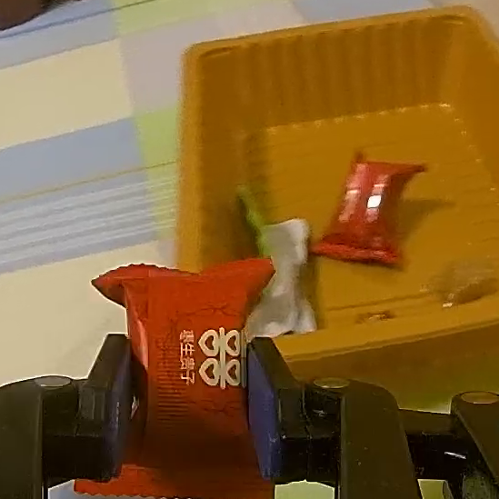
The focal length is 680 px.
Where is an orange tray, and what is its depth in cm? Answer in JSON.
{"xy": [278, 113], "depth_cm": 49.0}
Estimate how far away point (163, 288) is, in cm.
14.5
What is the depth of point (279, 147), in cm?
47.6
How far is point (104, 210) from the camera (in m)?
0.469
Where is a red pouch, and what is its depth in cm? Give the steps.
Location: (364, 227)
Opposite edges: (354, 261), (380, 161)
Span in the image = sqrt((380 - 354)^2 + (261 - 161)^2) = 103 px
Real span ≈ 5.9 cm
Depth = focal length * real span / span in the image = 680 * 5.9 / 103 = 39.0 cm
